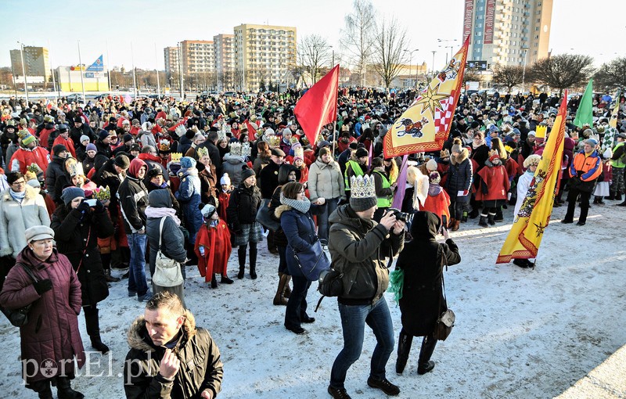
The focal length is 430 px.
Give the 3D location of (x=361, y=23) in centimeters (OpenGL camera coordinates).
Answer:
(501, 1837, -4434)

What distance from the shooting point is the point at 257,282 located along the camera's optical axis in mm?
6145

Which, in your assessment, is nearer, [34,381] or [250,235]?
[34,381]

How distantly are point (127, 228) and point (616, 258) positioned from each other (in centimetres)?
754

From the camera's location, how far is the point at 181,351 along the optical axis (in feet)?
7.55

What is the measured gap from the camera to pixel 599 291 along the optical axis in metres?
5.82

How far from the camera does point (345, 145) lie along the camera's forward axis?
11.0 m

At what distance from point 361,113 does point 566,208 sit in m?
11.5

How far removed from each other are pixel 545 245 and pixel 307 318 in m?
4.98

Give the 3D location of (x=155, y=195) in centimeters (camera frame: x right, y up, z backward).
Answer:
(-178, 5, -480)

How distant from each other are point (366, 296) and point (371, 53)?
1737 inches

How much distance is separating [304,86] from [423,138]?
4832 centimetres

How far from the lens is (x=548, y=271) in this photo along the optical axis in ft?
21.2

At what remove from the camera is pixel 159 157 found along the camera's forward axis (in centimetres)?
800

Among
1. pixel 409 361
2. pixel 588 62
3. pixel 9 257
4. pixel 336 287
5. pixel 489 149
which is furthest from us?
pixel 588 62

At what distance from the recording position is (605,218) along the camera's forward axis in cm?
923

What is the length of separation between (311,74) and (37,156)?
4495 cm

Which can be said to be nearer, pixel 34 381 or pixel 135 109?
pixel 34 381

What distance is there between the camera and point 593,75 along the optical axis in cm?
4819

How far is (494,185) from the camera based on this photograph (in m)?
8.68

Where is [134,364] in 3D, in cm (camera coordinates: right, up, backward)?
(-91, -84, -217)

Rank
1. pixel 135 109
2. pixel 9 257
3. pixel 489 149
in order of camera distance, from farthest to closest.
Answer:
1. pixel 135 109
2. pixel 489 149
3. pixel 9 257

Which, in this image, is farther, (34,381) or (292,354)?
(292,354)
